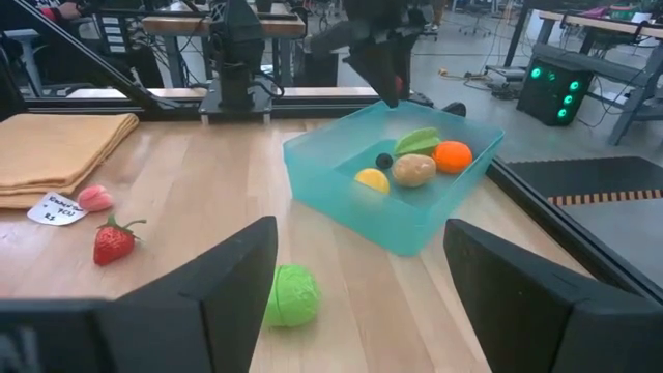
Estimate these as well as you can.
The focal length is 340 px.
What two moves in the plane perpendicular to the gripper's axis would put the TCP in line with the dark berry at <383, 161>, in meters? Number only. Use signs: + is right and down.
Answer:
(0.062, 0.080)
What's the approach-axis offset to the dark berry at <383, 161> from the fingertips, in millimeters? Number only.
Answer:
353
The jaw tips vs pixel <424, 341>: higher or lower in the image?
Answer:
higher
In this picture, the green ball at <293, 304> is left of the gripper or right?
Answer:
left
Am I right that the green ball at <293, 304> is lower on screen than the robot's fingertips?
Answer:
yes
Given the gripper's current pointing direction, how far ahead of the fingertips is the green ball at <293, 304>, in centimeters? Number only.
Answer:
10.8
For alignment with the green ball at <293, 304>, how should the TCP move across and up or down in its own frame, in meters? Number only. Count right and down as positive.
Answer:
(-0.038, 0.118)
